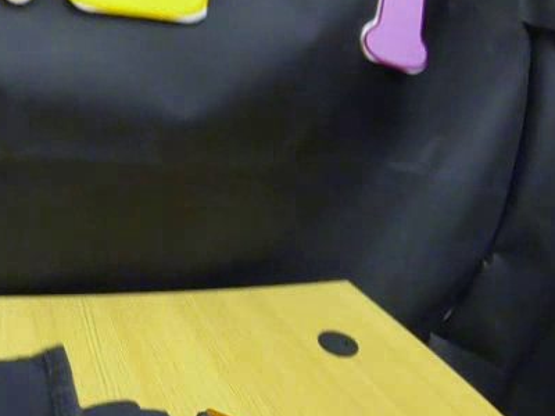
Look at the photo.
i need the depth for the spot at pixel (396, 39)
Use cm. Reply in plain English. From where the picture was taken, the spot at pixel (396, 39) is about 59.7 cm away.
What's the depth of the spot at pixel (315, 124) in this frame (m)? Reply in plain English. The spot at pixel (315, 124) appears at a camera distance of 0.569 m.
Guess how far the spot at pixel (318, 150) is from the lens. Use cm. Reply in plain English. In camera coordinates, the spot at pixel (318, 150) has a depth of 58.8 cm.
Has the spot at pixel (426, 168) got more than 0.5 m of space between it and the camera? Yes.
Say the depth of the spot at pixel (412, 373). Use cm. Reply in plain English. From the viewpoint of this photo, the spot at pixel (412, 373) is 52.1 cm away.
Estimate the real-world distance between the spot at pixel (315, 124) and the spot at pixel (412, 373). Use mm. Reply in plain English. The straight-line distance between the spot at pixel (315, 124) and the spot at pixel (412, 373) is 372 mm.
